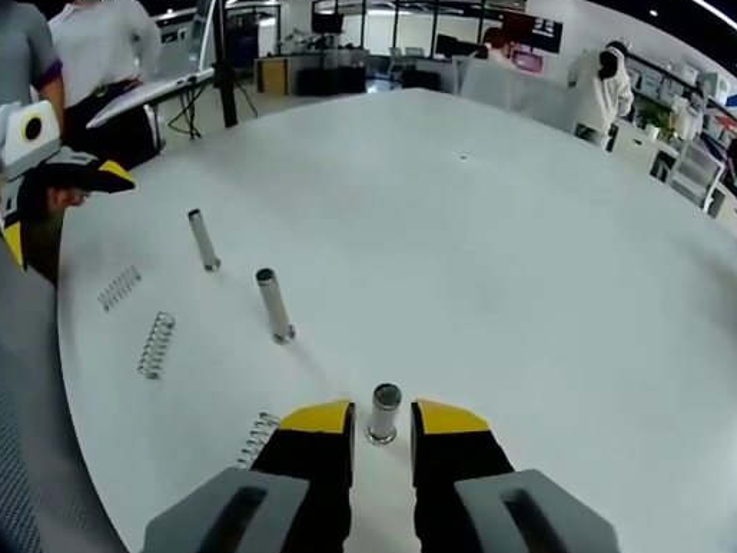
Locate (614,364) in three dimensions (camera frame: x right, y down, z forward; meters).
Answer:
(0.199, 0.073, 0.177)

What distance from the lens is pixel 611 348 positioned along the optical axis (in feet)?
0.618

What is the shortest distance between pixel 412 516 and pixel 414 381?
8.4cm

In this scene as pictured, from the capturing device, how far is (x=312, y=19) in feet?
10.829

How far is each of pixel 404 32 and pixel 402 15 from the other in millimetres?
315

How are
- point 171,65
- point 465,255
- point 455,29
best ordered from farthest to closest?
point 455,29 > point 171,65 > point 465,255

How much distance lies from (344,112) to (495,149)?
1.240 ft

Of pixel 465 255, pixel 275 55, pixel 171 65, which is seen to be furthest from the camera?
pixel 275 55

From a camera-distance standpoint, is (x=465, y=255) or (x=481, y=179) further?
(x=481, y=179)

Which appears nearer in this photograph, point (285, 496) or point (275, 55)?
point (285, 496)

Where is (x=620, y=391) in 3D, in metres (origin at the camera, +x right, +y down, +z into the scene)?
(0.192, 0.090, 0.159)

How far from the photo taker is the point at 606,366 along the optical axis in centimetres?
17.7

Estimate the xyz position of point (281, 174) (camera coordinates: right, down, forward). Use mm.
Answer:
(-122, -142, 393)

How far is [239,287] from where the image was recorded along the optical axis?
234 mm

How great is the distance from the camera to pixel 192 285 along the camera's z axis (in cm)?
23.3

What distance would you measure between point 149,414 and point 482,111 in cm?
103.7

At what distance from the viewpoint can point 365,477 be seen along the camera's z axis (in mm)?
135

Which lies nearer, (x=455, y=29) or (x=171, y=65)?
(x=171, y=65)

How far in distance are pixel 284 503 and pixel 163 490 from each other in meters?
0.143

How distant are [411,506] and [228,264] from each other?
0.237 metres

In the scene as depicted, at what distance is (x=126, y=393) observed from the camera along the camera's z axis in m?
0.153

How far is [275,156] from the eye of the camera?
443mm

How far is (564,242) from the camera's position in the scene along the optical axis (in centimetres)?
29.6
